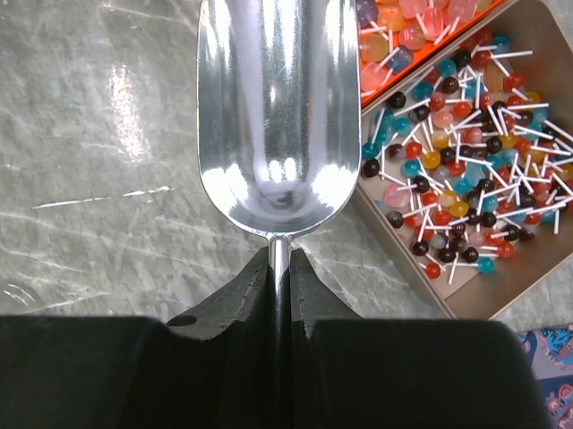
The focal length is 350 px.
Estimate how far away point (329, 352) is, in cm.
3.2
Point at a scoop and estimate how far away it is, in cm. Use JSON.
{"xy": [279, 91], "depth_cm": 12.1}
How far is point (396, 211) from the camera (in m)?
0.296
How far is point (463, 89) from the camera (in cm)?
29.3
